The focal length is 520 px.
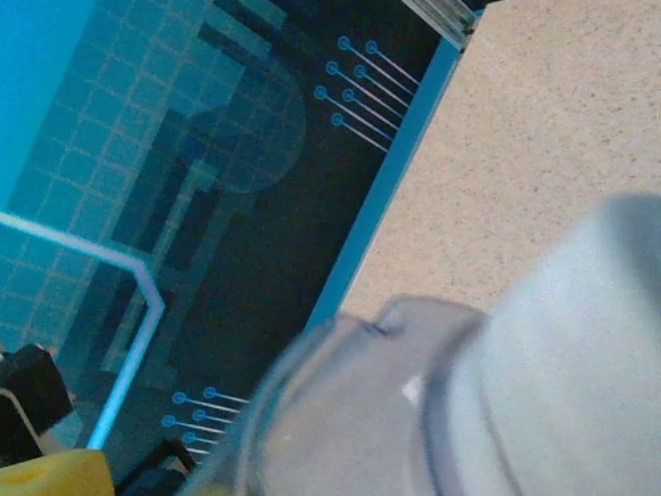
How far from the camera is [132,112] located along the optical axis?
2.040 feet

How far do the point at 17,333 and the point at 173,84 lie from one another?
34.5 centimetres

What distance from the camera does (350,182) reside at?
2.532ft

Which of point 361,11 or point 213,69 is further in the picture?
point 361,11

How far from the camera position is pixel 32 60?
0.568m

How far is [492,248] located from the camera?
21.19 inches

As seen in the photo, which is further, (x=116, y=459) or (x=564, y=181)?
(x=116, y=459)

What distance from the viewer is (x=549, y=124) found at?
540 millimetres

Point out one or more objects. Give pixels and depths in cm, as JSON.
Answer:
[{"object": "blue wall", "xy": [37, 112], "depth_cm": 58.0}]

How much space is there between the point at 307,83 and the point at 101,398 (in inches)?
19.49

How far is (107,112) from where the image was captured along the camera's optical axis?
61.0cm

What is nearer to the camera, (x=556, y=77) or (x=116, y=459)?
(x=556, y=77)

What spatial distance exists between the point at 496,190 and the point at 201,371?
1.521 ft

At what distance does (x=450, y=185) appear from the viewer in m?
0.631

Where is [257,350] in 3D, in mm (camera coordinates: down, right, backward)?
(151, -107, -762)

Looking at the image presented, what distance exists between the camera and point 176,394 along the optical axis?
72.0 cm

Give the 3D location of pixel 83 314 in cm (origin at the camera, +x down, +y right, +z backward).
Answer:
(8.2, -30.3, -64.4)

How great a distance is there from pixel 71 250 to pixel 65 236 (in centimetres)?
1.8
